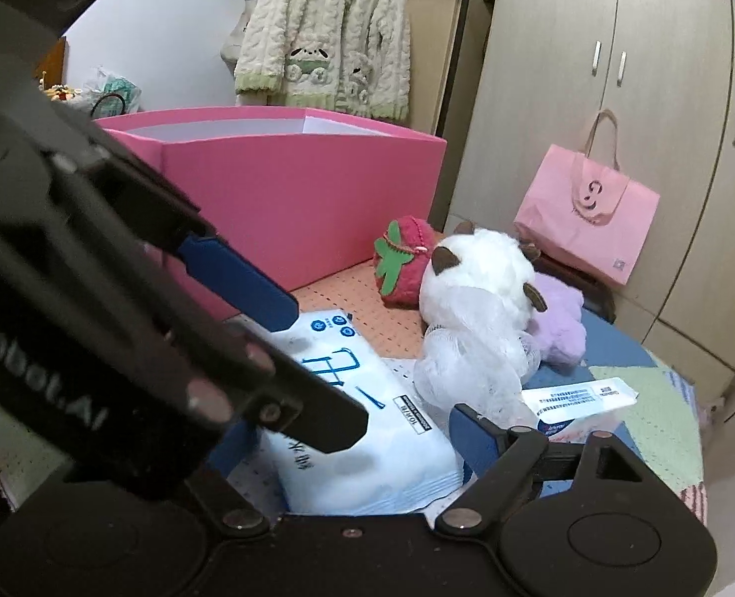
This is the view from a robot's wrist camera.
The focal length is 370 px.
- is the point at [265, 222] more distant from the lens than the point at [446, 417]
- yes
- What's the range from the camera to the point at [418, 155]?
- 31.6 centimetres
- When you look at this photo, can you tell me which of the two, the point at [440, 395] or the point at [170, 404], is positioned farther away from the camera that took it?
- the point at [440, 395]
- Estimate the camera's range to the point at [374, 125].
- 39.2 centimetres
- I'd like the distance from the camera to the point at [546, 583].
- 3.4 centimetres
